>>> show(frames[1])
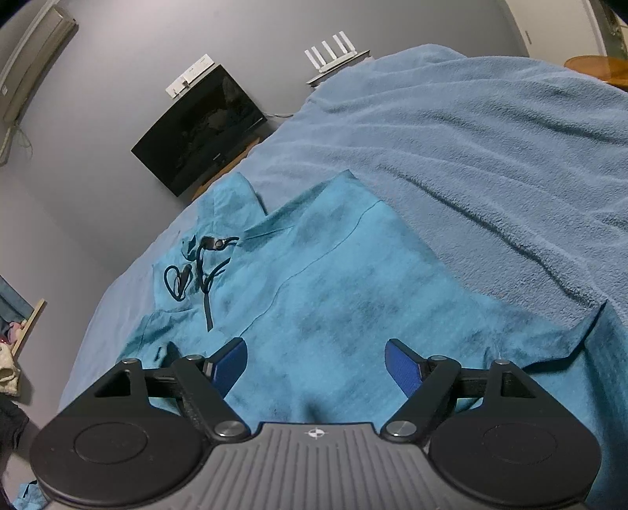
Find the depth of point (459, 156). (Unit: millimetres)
About 302 mm.
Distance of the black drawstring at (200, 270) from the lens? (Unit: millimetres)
About 532 mm.
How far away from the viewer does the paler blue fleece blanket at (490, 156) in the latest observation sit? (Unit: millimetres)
About 273 mm.
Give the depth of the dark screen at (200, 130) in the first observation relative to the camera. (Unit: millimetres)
About 1514 mm.
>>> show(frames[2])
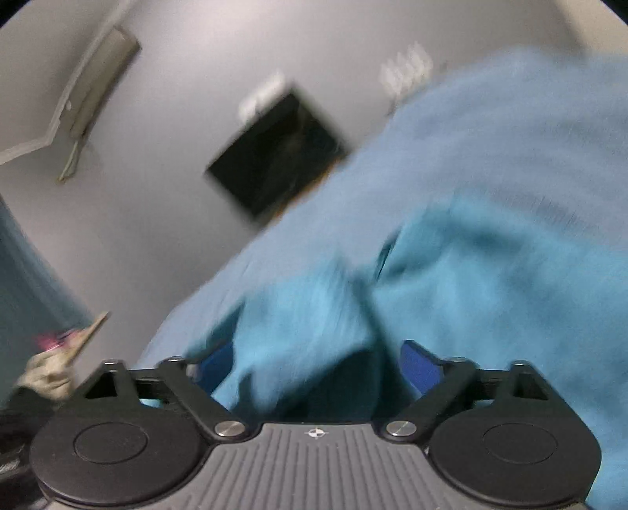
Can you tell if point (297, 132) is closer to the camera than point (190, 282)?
Yes.
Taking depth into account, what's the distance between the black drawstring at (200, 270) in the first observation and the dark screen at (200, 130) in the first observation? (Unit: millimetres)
About 1409 mm.
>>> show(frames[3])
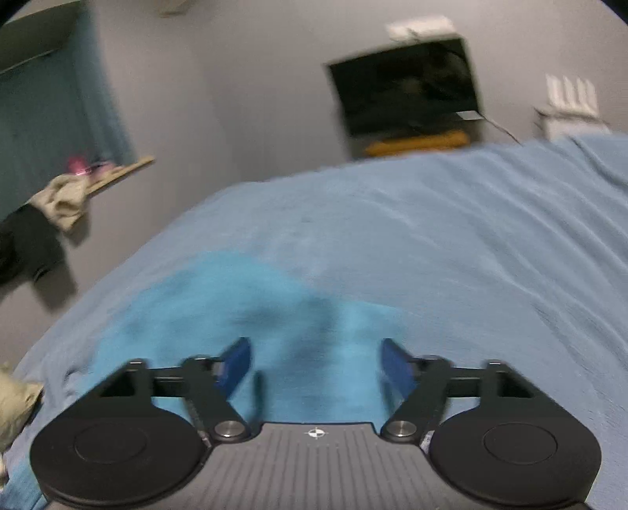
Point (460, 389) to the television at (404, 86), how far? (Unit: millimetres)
About 1594 mm.
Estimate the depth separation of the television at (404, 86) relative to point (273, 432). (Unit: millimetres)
About 1176 mm.
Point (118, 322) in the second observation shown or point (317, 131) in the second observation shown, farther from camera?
Point (118, 322) in the second observation shown.
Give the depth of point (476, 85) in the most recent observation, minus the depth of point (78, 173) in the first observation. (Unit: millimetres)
-564 mm.
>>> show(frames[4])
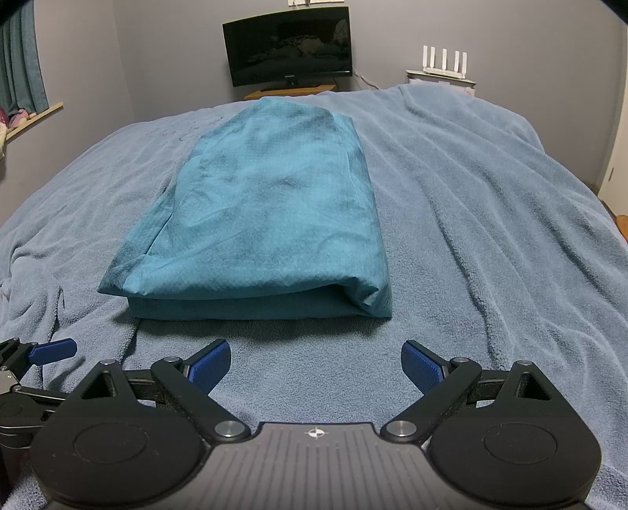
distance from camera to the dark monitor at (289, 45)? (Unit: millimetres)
About 1324 mm.
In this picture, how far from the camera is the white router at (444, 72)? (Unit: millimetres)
About 1260 mm.
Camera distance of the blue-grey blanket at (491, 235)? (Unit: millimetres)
About 300 mm.
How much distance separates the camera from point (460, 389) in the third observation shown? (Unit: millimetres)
About 84 mm.
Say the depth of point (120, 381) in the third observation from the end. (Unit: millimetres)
About 69 mm.
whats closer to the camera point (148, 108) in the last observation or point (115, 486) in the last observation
Point (115, 486) in the last observation.
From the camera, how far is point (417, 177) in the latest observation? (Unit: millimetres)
About 396 mm.
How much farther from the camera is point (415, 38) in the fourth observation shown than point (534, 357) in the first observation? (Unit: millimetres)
1075 mm.
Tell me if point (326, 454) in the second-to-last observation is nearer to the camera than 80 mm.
Yes.
